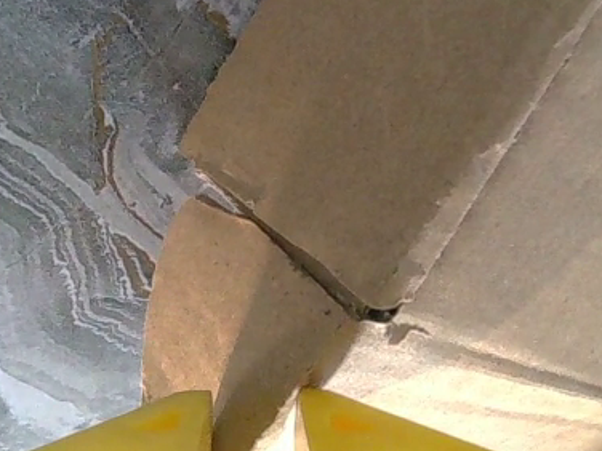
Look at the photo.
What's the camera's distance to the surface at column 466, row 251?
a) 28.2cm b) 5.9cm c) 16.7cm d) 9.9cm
d) 9.9cm
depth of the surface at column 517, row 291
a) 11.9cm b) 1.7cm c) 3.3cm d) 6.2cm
a) 11.9cm
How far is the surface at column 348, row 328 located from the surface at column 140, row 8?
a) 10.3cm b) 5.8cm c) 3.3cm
b) 5.8cm
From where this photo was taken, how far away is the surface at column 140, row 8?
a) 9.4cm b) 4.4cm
a) 9.4cm
